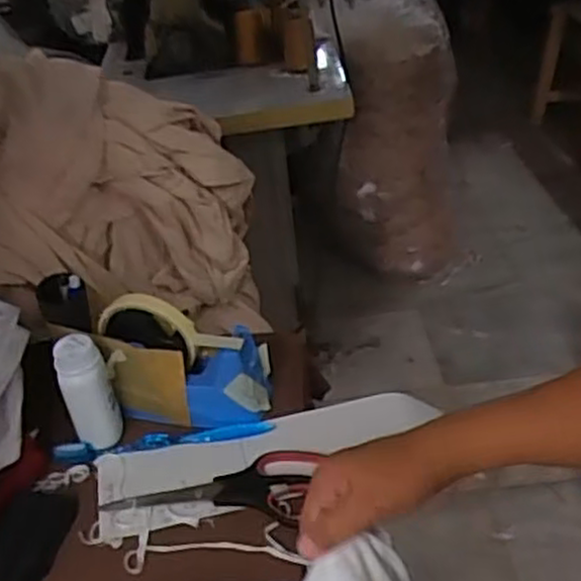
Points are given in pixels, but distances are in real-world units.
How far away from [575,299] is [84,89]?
1.473 m

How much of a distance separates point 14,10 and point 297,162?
894 millimetres

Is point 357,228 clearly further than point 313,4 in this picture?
Yes

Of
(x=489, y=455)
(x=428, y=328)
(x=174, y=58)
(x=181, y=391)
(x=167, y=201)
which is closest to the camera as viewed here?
(x=489, y=455)

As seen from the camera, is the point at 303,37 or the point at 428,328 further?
the point at 428,328

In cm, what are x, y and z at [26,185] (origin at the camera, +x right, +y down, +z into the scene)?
(-23.9, -9.5, 66.7)

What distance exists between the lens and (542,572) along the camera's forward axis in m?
1.348

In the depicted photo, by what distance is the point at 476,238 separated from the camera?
203.7 cm

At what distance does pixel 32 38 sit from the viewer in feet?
6.427

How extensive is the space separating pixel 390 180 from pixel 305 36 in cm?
50.8

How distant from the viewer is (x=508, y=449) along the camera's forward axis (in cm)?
46.5

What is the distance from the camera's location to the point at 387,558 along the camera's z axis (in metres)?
0.488

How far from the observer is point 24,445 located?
0.598 metres

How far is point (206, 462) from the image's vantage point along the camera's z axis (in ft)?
2.006

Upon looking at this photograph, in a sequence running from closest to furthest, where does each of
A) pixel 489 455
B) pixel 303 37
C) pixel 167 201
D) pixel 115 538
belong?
pixel 489 455
pixel 115 538
pixel 167 201
pixel 303 37

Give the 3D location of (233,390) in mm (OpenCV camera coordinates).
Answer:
(-47, 82, 619)

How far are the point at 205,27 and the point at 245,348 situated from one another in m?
1.037

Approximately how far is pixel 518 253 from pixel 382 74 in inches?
27.46

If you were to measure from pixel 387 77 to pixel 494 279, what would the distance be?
650 mm

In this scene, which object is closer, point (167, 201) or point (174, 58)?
point (167, 201)

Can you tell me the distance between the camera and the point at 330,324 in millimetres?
1837

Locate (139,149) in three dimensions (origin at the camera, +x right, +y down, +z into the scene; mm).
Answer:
(-153, -144, 753)

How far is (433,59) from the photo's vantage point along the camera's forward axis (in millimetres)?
1612
